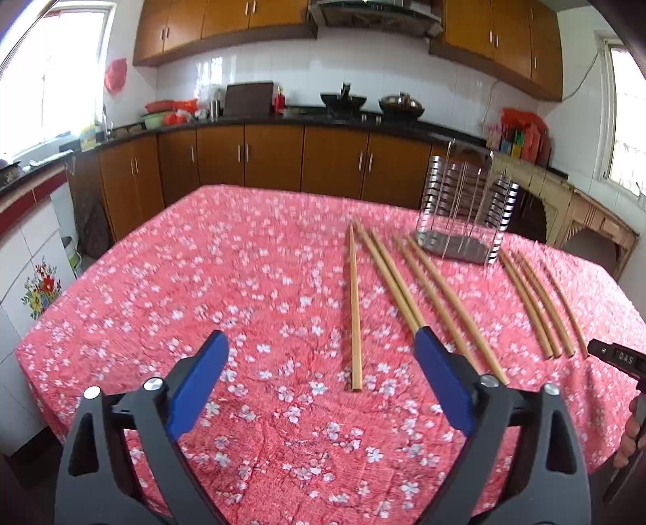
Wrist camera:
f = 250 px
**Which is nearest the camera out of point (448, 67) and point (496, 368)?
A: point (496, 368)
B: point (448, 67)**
A

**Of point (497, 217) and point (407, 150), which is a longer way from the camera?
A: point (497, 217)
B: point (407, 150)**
B

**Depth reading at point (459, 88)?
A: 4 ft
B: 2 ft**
A

